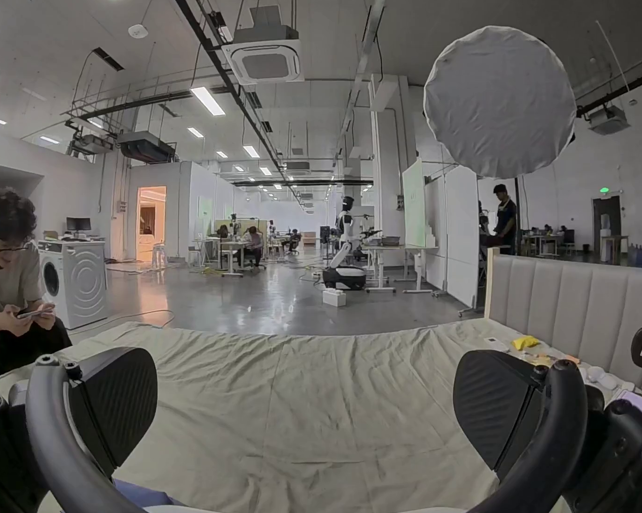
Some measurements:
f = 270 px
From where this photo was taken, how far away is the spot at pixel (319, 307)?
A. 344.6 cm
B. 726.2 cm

A.

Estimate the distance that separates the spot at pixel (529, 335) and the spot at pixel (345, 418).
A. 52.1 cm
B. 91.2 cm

B.

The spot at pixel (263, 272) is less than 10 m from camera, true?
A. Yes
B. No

A.

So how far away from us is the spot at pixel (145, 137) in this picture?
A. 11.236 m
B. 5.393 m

B.

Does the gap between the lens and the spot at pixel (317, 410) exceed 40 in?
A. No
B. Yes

A.

